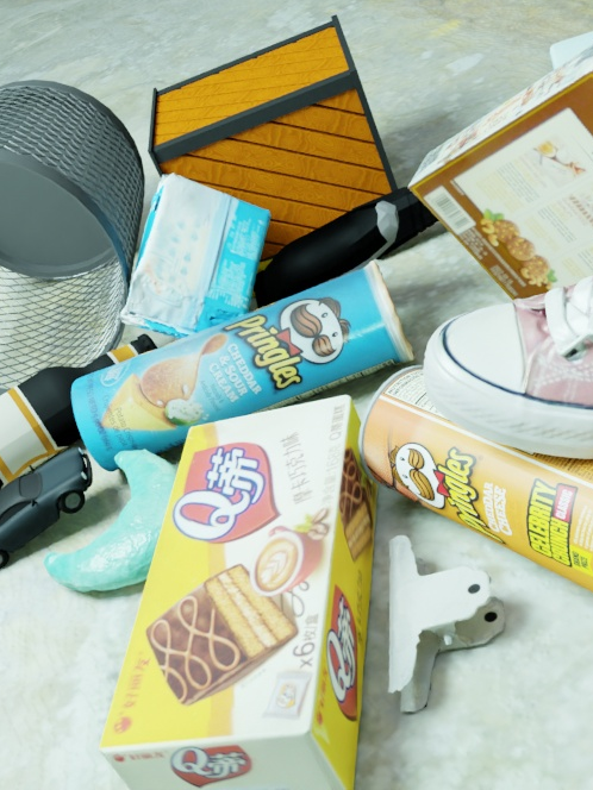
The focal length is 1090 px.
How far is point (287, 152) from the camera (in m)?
0.860
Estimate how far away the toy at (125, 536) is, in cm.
69.5
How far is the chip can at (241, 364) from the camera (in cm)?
75.3
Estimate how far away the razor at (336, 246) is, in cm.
79.0
